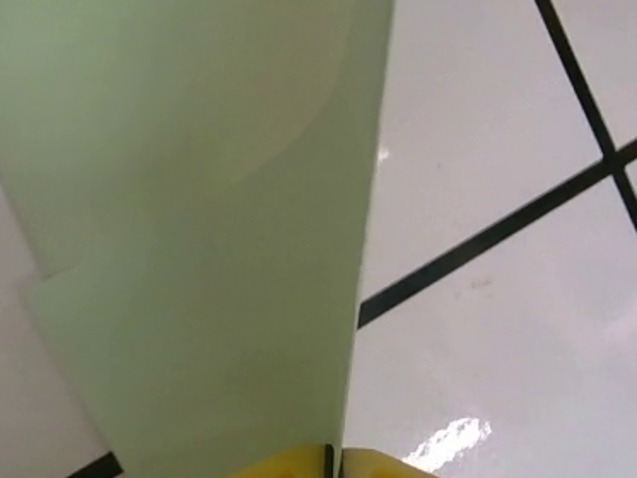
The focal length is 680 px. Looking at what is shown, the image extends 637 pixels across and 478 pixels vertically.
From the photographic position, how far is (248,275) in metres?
0.12

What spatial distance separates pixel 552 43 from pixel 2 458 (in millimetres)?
124

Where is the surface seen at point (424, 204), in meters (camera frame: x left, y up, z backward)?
(-0.020, 0.007, -0.125)

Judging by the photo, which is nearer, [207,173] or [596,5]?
[207,173]

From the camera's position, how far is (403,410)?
122 mm

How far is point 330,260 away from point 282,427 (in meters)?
0.03

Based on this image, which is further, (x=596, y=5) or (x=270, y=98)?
(x=596, y=5)

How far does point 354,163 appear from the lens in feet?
0.40

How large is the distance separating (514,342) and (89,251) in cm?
8.0

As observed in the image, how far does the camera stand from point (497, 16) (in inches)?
5.19

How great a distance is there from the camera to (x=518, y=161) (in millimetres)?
132

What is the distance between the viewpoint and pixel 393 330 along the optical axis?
122 mm

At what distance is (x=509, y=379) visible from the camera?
13.0 cm

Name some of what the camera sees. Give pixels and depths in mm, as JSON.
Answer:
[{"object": "pale mint-green paper plane", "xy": [192, 132], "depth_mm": 112}]

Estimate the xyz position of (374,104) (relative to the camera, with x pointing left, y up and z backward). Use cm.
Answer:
(-1.0, 2.4, -12.3)

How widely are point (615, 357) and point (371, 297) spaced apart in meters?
0.06

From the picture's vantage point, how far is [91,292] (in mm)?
106
